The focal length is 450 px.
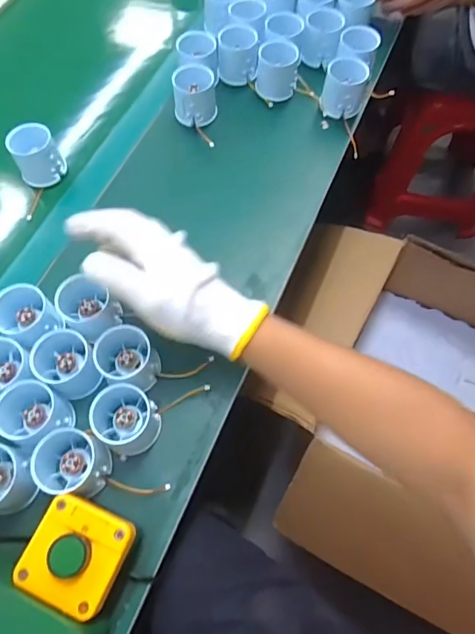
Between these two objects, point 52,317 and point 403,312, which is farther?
point 403,312

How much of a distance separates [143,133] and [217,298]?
1.067 ft

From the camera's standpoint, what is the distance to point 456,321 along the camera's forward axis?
0.997 m

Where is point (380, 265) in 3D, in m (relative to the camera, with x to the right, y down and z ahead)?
(0.264, -0.095, 0.827)

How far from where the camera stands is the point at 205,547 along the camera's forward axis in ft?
1.441

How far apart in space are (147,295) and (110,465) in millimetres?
167

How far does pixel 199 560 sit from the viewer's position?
1.405 feet

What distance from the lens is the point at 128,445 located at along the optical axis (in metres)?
0.414

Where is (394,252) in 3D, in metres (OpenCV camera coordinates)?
(0.295, -0.122, 0.841)

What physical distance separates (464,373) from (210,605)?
75.5cm

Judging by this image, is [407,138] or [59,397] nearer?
[59,397]

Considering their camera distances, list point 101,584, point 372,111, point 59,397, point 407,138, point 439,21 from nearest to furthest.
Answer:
point 101,584 → point 59,397 → point 439,21 → point 407,138 → point 372,111

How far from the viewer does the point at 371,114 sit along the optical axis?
138.9 cm

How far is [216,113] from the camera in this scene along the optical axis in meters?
0.607

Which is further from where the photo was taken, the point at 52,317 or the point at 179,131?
the point at 179,131

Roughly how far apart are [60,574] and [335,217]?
4.517ft

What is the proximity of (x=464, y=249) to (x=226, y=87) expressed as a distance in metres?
1.177

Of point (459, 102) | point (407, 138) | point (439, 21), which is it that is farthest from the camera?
point (407, 138)

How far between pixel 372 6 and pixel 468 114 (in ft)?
2.149

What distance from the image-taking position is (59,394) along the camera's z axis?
16.16 inches

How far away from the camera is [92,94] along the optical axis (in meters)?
1.434

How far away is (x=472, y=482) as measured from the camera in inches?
13.06

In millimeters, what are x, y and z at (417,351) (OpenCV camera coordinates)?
(385, 74, 958)
